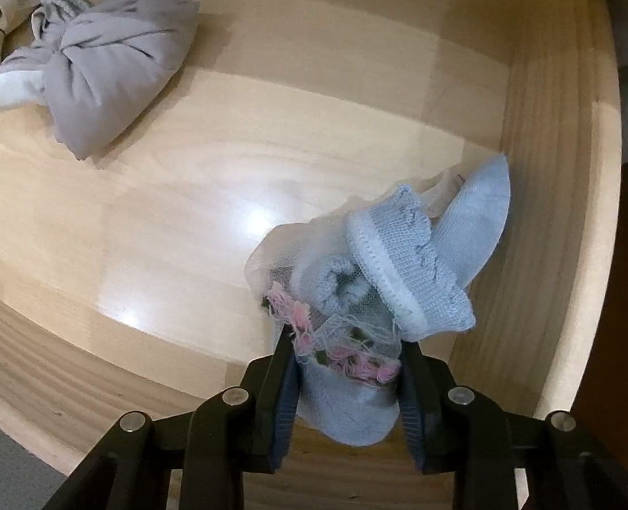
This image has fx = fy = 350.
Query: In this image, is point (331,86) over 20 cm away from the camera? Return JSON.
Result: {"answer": false}
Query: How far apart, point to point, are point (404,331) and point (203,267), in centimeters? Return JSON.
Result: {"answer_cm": 8.6}
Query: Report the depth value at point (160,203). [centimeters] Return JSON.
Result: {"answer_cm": 13.8}
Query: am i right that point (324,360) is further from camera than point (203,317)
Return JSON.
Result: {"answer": false}
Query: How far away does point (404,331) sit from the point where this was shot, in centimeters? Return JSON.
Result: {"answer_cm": 9.4}
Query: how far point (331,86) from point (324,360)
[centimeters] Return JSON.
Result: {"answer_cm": 11.1}
